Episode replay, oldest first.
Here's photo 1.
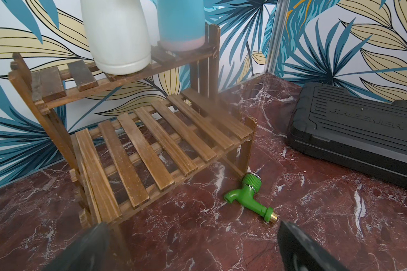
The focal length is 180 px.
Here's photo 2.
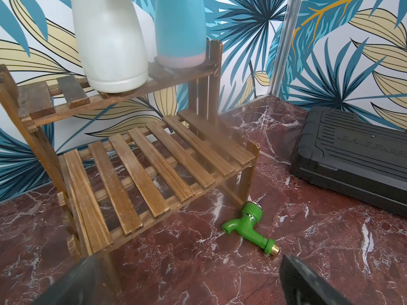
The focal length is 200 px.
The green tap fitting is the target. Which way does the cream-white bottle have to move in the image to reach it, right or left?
Right
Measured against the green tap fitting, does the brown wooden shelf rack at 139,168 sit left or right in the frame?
Left
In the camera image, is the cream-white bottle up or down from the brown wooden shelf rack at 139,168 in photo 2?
Up
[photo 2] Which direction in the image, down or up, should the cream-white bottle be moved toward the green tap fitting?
Down
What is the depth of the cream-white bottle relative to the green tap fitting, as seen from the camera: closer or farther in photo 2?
Closer
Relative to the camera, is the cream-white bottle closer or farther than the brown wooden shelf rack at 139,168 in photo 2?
Closer
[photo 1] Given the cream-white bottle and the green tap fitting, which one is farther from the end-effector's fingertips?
The green tap fitting
